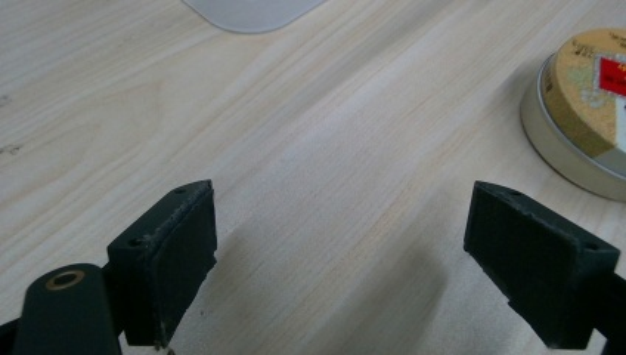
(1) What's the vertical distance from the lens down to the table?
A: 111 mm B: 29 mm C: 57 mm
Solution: A: 111 mm
